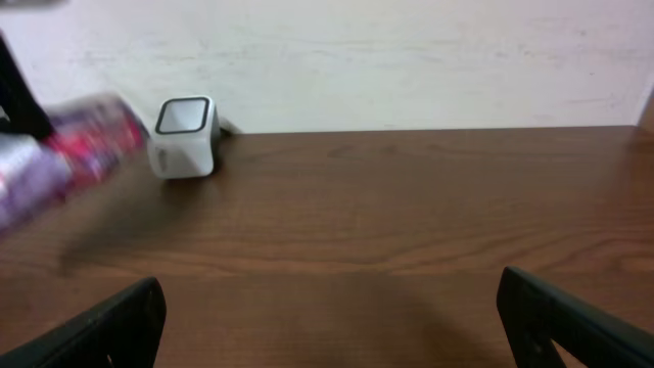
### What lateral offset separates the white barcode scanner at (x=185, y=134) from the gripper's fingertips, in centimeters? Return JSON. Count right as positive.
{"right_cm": -20}

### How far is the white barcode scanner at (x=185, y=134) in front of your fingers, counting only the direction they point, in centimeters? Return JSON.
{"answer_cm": 38}

